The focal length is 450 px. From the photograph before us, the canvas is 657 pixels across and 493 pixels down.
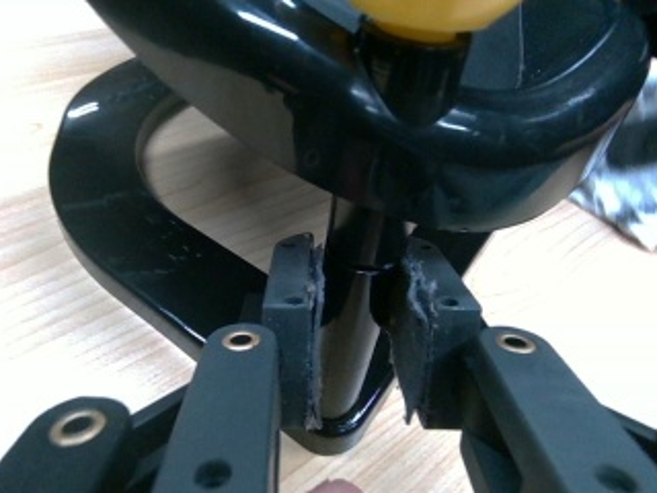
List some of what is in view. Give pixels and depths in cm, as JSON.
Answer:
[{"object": "black post", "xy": [352, 309], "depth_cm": 9.6}]

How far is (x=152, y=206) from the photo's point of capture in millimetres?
183

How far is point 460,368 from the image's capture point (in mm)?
77

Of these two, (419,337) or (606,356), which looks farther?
(606,356)

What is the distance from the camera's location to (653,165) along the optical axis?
0.23 m

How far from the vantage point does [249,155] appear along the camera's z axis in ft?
0.79

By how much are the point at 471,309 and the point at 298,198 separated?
15.4 cm

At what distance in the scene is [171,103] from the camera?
253mm

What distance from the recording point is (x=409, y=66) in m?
0.06

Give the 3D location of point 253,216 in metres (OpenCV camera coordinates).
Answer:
(-0.035, -0.014, 0.207)

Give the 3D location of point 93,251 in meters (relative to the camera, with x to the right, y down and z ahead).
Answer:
(-0.090, 0.002, 0.164)

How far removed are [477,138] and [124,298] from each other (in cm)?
13.9

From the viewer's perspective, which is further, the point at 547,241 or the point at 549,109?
the point at 547,241

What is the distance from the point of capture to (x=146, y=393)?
140 mm

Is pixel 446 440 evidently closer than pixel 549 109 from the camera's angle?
No

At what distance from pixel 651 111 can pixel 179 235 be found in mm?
244

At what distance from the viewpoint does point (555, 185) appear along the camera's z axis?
0.07 meters

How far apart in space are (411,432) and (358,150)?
10.4 centimetres
